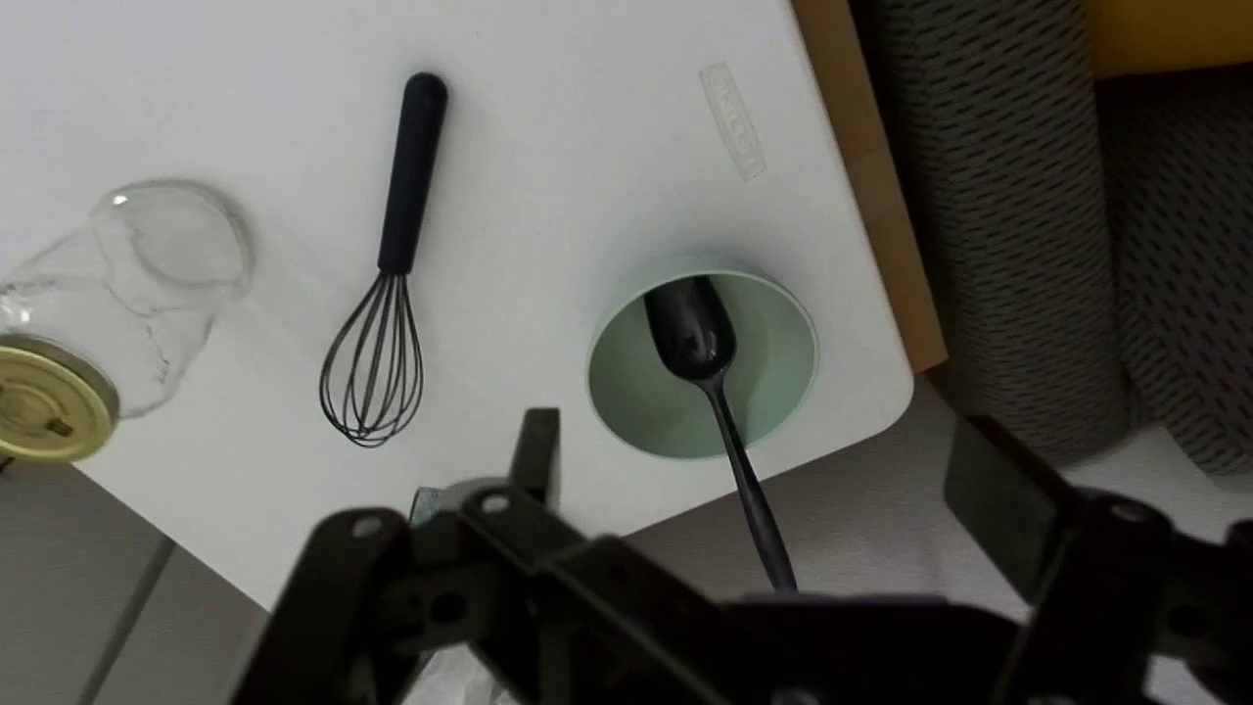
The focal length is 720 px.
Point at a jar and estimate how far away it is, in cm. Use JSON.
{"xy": [127, 314], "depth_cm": 33.8}
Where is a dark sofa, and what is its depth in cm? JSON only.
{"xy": [998, 214], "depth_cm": 55.9}
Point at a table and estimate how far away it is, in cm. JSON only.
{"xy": [548, 177], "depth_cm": 45.2}
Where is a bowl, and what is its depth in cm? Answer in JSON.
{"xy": [642, 398], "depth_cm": 50.9}
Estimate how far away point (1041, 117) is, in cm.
52.3
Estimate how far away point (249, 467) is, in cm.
57.0
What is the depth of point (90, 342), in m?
0.31
